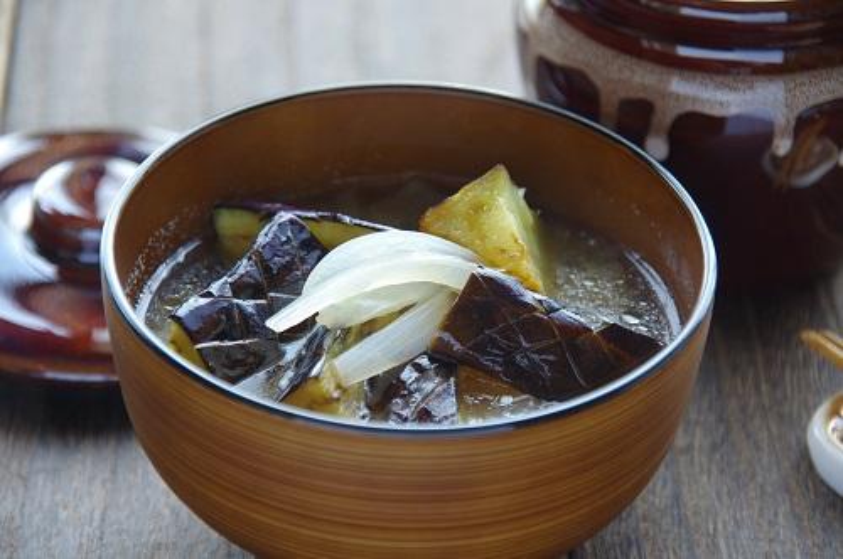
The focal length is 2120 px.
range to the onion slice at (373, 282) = 16.1 in.
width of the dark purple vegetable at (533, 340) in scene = 0.7 in.
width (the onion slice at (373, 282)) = 0.4 in.
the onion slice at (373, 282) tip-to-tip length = 1.7 in.
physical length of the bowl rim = 4.4 in.
